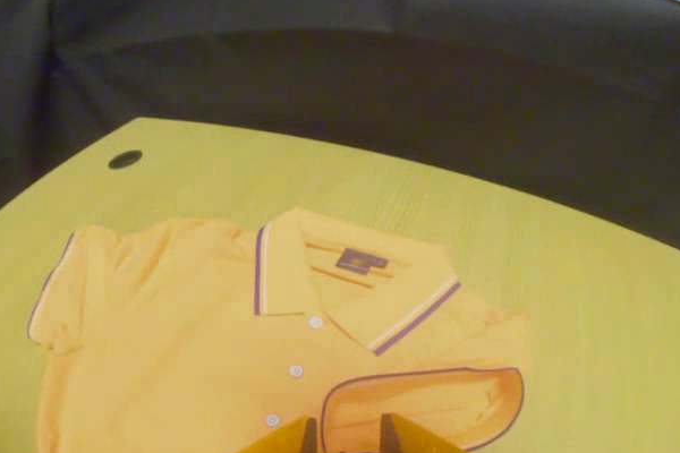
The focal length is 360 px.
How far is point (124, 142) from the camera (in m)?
0.52
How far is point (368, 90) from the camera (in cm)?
40.9
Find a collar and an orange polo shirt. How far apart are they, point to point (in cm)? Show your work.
Collar: at (382, 315), depth ≈ 26.4 cm
Orange polo shirt: at (221, 332), depth ≈ 24.4 cm
Gap across the image ≈ 11.6 cm
Depth gap = 26.4 − 24.4 = 2.0 cm
Distance = √(gap across the image² + depth gap²) = √(11.6² + 2.0²) = 11.8 cm
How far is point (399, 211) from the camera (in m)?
0.38
